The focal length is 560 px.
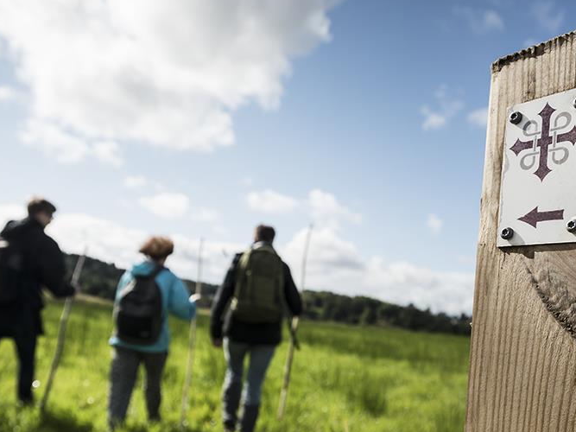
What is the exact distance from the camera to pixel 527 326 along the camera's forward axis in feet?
3.25

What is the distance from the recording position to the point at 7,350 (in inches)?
357

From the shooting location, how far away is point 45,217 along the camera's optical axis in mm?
5821

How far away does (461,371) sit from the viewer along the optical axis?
477 inches

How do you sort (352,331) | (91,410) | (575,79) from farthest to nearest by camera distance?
1. (352,331)
2. (91,410)
3. (575,79)

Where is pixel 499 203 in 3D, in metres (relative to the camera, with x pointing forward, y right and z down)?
(1.08, 0.43, -0.03)

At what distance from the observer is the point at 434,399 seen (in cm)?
768

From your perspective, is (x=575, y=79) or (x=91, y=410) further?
(x=91, y=410)

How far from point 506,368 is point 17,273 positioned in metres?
5.51

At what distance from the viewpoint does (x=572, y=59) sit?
0.98 metres

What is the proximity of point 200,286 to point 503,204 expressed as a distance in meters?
5.15

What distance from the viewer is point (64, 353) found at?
385 inches

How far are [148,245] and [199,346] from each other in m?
4.85

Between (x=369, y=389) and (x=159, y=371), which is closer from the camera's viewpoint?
(x=159, y=371)

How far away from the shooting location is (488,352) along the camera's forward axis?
106 cm

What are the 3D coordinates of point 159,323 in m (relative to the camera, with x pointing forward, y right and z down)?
(5.29, -1.14, 0.96)

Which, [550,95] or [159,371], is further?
[159,371]

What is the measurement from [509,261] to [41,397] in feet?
21.6

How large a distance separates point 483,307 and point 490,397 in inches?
6.6

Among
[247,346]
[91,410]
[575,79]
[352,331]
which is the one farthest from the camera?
[352,331]

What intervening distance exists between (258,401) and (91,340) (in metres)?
7.02

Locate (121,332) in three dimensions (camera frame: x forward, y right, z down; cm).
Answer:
(528, -147, 103)

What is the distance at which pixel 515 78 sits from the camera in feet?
3.57
